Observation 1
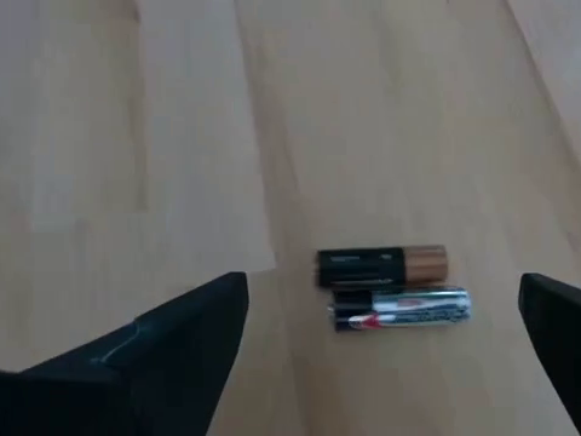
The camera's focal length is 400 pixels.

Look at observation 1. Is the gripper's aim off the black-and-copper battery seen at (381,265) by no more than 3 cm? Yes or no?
Yes.
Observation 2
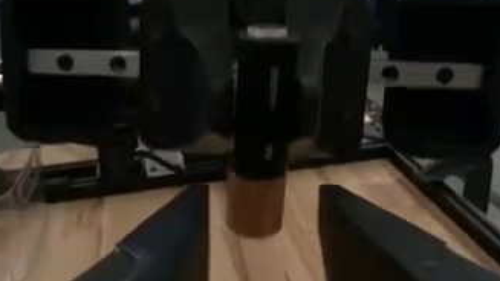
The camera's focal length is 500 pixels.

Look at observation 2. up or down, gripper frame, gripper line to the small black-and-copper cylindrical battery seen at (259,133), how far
Around 1.5 cm up, I think.
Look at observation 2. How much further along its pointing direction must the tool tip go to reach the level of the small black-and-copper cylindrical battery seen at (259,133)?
0.6 cm in the pointing direction.
